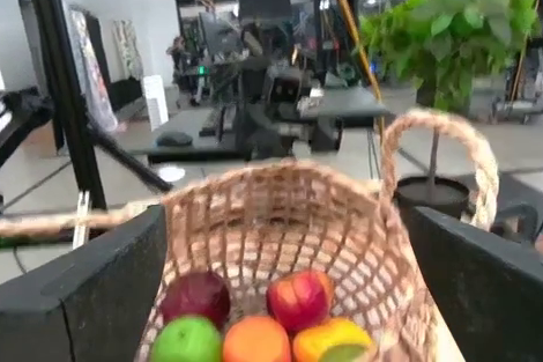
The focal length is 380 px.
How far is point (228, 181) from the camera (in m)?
0.40
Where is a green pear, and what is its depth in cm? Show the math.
Location: (188, 342)
Edge pixels: (156, 338), (221, 338)
Apparent size = 221 - 156 = 65 px
Actual size ~ 6.8 cm
Distance = focal length * actual size / apparent size = 380 * 6.8 / 65 = 39.8 cm
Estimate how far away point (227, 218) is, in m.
0.47
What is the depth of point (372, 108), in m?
1.06
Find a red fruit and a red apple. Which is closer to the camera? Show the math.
Red fruit: at (196, 296), depth ~ 44.7 cm
Red apple: at (302, 293), depth ~ 40.2 cm
Depths: 40.2 < 44.7
Closer: red apple
